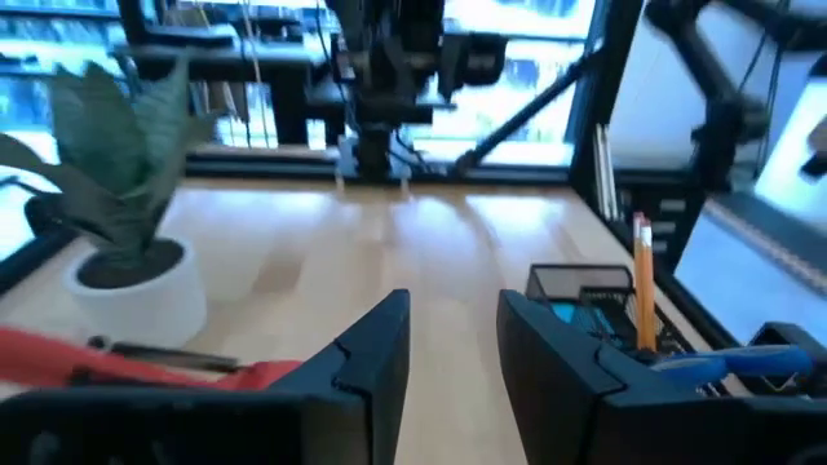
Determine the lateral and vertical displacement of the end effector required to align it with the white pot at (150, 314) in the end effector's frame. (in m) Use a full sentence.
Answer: To line the gripper up with the white pot at (150, 314) in its own frame, it should move 0.234 m to the left and 0.124 m down.
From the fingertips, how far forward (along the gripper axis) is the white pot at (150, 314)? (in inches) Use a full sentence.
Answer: For the fingertips to be even with the white pot at (150, 314), the arm must advance 8.1 in.
